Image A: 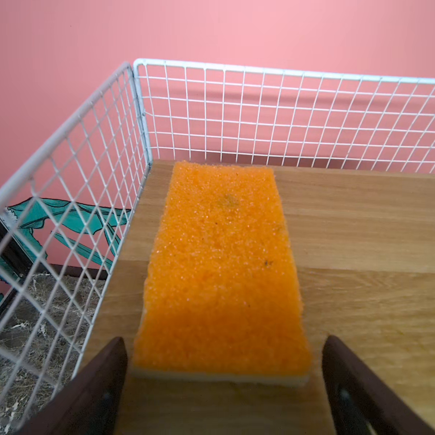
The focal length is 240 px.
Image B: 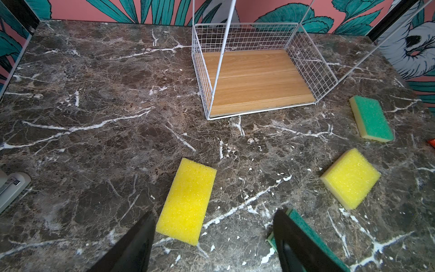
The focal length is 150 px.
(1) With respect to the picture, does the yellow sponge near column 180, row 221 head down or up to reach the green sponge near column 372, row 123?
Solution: up
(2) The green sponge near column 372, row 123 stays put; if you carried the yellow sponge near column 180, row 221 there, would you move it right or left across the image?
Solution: right
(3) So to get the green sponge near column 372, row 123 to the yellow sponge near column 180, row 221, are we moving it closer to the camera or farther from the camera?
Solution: closer
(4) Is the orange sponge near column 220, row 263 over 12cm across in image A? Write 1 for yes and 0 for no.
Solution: 0
